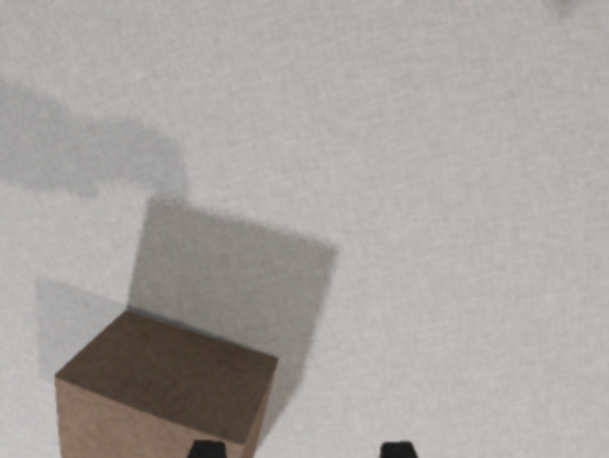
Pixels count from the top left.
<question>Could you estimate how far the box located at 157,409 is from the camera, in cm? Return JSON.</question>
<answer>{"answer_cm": 19.4}</answer>
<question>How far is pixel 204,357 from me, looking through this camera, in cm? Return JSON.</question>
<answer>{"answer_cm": 24.2}</answer>
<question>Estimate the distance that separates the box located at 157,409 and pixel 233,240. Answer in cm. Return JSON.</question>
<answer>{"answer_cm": 9.2}</answer>
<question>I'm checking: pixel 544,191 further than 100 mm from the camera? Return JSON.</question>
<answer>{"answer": true}</answer>
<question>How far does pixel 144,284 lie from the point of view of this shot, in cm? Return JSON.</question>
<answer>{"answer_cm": 26.0}</answer>
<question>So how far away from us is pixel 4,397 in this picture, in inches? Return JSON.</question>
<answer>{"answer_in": 12.1}</answer>
